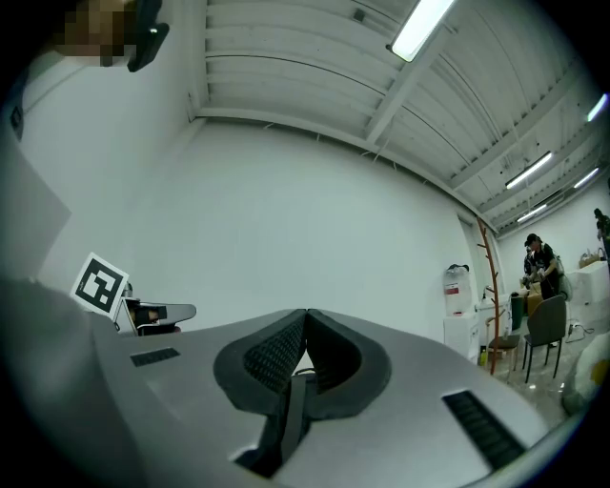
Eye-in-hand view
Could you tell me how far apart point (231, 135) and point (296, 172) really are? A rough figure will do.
3 ft
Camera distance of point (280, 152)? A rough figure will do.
The camera is 4 ft from point (280, 152).
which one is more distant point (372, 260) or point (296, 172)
Point (296, 172), it's more distant.
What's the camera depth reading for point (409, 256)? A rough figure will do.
Roughly 4 ft.
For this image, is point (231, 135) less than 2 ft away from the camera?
No
